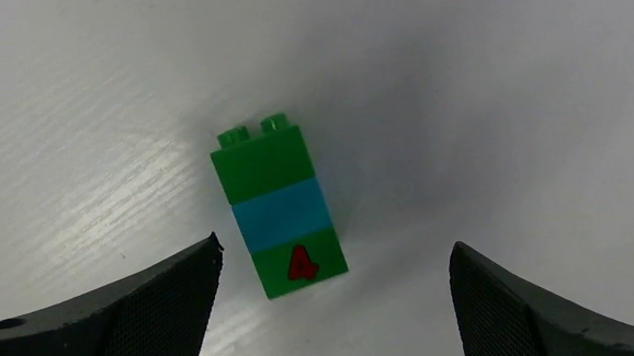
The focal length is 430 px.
<question>distance left right from fingers to the green brick located at x=259, y=164?</question>
<answer>Left: 25 mm.</answer>
<question>tcp to the green brick located at x=259, y=164 along the approach axis, how far</question>
<answer>20 mm.</answer>
